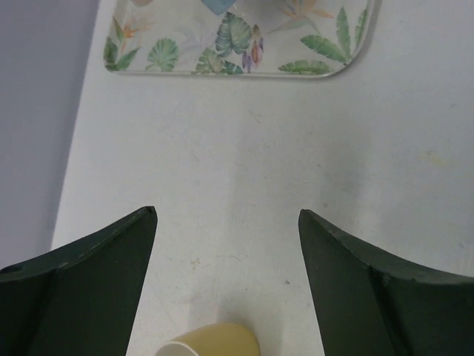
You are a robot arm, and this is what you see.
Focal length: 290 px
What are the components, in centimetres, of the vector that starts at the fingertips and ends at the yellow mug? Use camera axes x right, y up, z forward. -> (-0.4, -13.8, 13.5)
